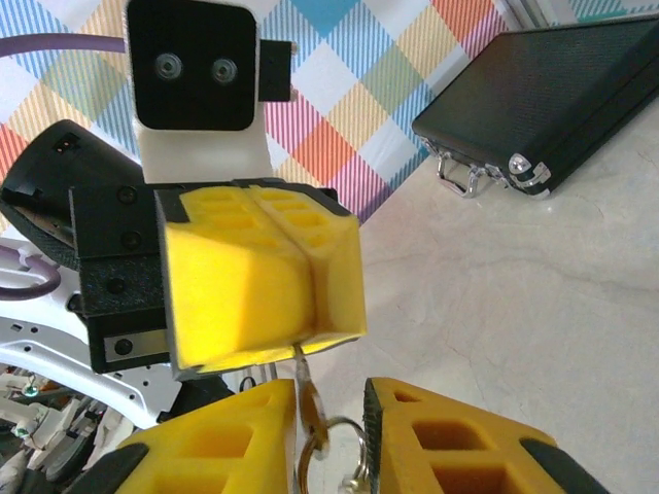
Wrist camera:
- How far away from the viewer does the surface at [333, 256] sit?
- 3.3 inches.
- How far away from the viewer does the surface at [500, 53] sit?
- 23.3 inches.
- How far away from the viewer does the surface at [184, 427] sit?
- 2.7 inches.
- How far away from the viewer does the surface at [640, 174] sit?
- 14.8 inches.
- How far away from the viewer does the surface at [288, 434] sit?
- 3.0 inches.
